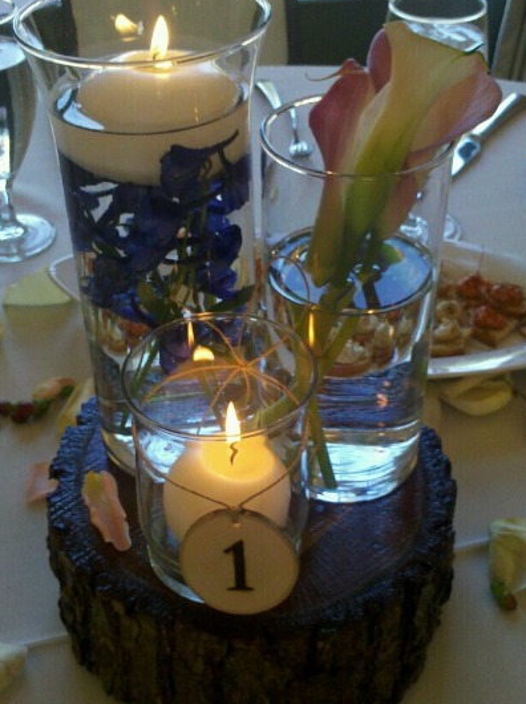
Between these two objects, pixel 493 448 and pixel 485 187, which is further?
pixel 485 187

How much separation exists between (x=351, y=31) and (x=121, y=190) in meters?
2.39

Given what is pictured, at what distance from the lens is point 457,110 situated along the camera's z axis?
0.54m

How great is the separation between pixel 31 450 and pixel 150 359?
0.88 ft

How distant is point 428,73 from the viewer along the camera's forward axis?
53 centimetres

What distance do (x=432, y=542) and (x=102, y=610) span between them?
0.22 metres

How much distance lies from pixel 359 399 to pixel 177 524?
156 mm

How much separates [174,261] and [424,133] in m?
0.17

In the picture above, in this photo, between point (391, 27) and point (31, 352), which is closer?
point (391, 27)

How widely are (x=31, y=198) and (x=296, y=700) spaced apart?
0.74 metres

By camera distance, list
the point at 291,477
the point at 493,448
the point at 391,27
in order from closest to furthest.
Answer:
the point at 391,27
the point at 291,477
the point at 493,448

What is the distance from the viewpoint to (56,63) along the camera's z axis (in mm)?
583

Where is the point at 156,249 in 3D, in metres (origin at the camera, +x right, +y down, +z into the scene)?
(-0.06, -0.06, 0.60)

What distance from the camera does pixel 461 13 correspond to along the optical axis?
126cm

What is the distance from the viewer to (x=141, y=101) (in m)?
0.58

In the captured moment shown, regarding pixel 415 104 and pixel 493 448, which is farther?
pixel 493 448

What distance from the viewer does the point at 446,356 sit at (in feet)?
2.92

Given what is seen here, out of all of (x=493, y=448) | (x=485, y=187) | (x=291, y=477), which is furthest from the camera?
(x=485, y=187)

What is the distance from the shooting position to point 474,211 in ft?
3.67

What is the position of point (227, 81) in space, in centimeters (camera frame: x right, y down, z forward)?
(-2, -16, 61)

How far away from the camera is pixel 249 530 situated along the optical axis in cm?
57

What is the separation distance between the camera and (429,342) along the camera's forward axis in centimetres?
69

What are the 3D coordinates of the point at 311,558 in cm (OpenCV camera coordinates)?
(3, 14, 65)
